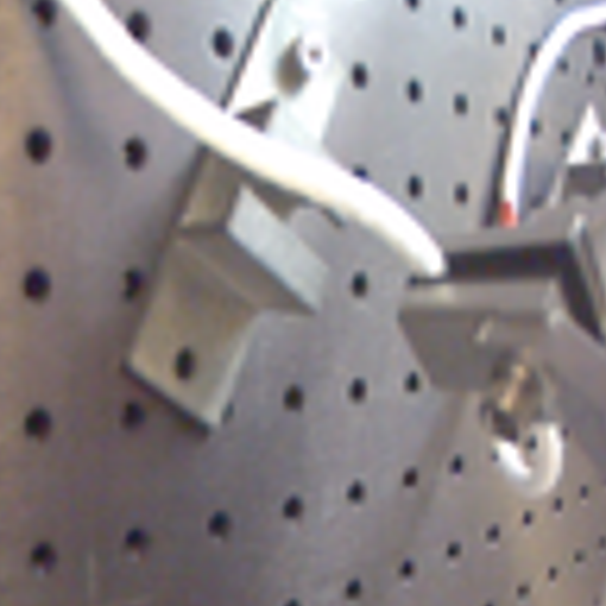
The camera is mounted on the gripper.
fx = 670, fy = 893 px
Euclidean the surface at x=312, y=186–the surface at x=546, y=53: 17 centimeters
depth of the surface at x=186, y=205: 16 centimeters
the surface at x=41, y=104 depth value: 14 centimeters
